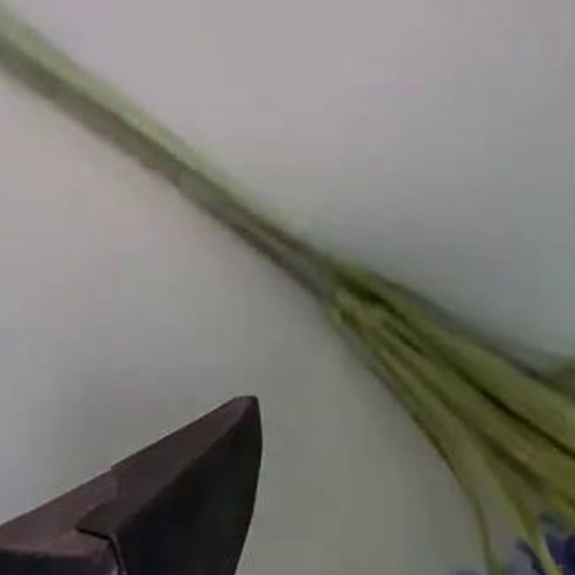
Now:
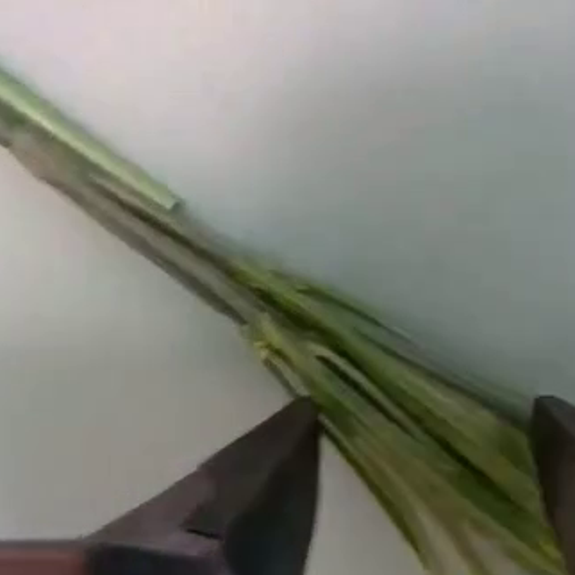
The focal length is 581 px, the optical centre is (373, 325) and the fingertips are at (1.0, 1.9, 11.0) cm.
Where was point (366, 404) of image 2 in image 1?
[412, 350]
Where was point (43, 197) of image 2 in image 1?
[193, 215]
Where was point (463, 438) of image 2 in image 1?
[490, 379]
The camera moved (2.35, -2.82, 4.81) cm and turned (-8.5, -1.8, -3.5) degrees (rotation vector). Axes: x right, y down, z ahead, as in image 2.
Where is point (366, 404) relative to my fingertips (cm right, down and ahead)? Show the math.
Match in image 1: (412, 350)
Lens distortion: small
With the camera's turn undone = (412, 350) rotated by (8.5, 1.8, 3.5) degrees = (432, 266)
Parallax in y = 266 - 404 = -138 px
Pixels from centre = 266 - 325 = -59 px
Depth = (focal length × move down - pixels from centre × move ahead) / parallax = (581 × (-2.82) - (-59) × 4.81) / (-138) = (-1638.42 - (-283.79)) / (-138) = -1354.63 / (-138) = 9.8 cm
Right of the camera = (x - centre x) × depth / focal length = (366 - 373) × 9.8 / 581 = -0.1 cm
Down from the camera = (y - centre y) × depth / focal length = (404 - 325) × 9.8 / 581 = 1.3 cm
From the fingertips = (right, down, depth) - fingertips = (-0.1, 1.3, 9.8) - (1.0, 1.9, 11.0) = (-1.1, -0.6, -1.2) cm
Would closing now pinch that exact spot? yes
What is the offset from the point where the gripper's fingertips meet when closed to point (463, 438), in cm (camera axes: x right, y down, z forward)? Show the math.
Match in image 1: (490, 379)
Lens distortion: small
With the camera's turn undone = (490, 379) rotated by (8.5, 1.8, 3.5) degrees = (508, 300)
Parallax in y = 300 - 438 = -138 px
Pixels from centre = 300 - 325 = -25 px
Depth = (focal length × move down - pixels from centre × move ahead) / parallax = (581 × (-2.82) - (-25) × 4.81) / (-138) = (-1638.42 - (-120.25)) / (-138) = -1518.17 / (-138) = 11.0 cm
Right of the camera = (x - centre x) × depth / focal length = (463 - 373) × 11.0 / 581 = 1.7 cm
Down from the camera = (y - centre y) × depth / focal length = (438 - 325) × 11.0 / 581 = 2.1 cm
From the fingertips = (right, down, depth) - fingertips = (1.7, 2.1, 11.0) - (1.0, 1.9, 11.0) = (0.7, 0.2, 0.0) cm
Would closing now pinch that exact spot? yes
